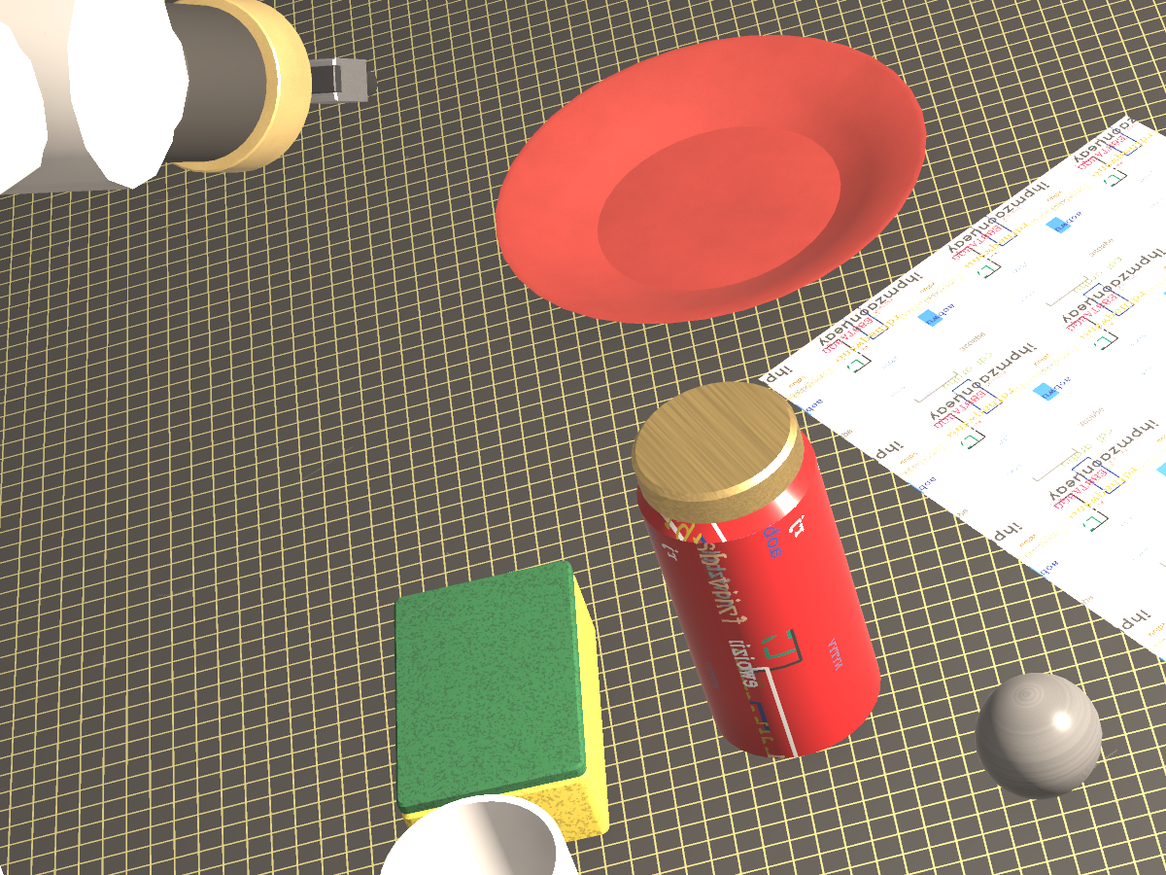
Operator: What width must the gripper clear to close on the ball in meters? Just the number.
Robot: 0.04
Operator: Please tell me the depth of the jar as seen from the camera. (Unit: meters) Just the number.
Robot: 1.20
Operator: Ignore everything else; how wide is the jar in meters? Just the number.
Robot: 0.06
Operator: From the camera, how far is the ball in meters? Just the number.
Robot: 1.20
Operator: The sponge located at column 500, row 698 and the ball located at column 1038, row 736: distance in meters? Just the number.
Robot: 0.21
